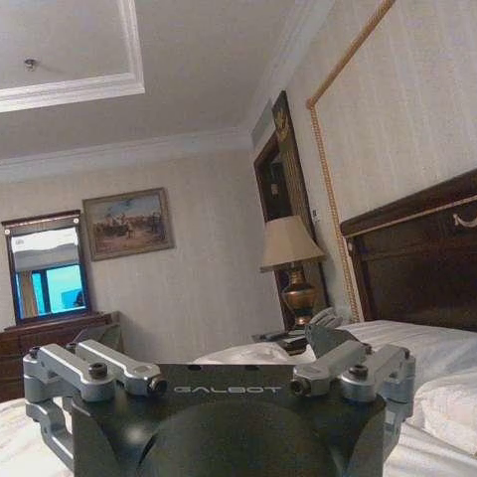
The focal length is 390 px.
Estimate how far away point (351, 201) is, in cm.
209.1
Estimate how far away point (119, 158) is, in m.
3.82
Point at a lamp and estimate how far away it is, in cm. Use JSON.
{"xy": [289, 245], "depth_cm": 239.3}
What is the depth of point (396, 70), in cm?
156.0
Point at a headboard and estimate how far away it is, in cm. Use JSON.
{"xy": [434, 252], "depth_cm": 144.7}
